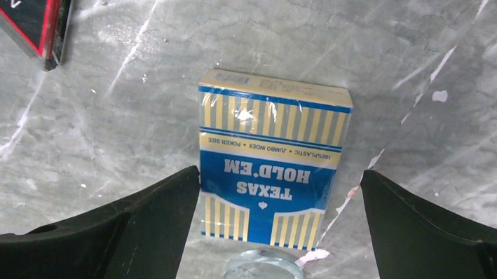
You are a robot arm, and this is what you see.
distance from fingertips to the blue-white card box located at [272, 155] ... 1.9 cm.
